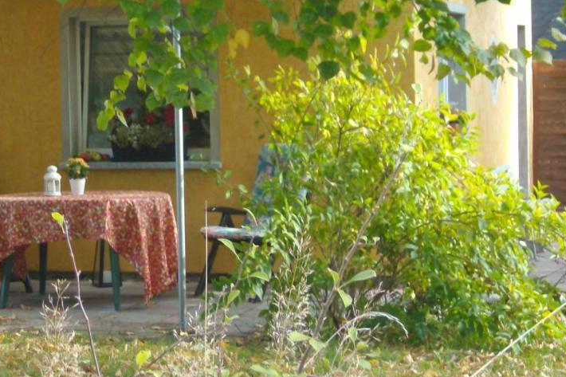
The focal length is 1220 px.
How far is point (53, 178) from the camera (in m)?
9.438
